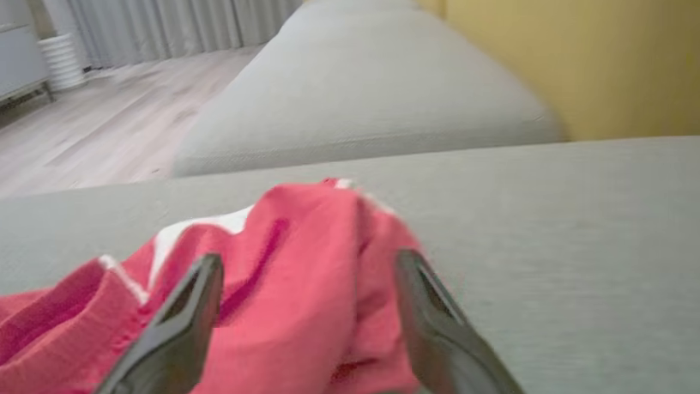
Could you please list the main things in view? Red and white cloth, grey sofa, yellow backrest, wooden floor, curtain, white pot, white cabinet, gripper fingers.
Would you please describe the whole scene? A crumpled piece of fabric lies on a grey upholstered surface, with the two dark fingers of a gripper on either side of it. Behind it are more grey cushioning and a yellow upholstered panel. A wooden floor, a grey curtain and some white furnishings can be seen in the background on the left.
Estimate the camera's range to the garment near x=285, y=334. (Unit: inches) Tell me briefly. From the viewpoint of this photo, the garment near x=285, y=334 is 5.5 inches away.
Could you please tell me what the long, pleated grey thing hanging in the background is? It is a curtain.
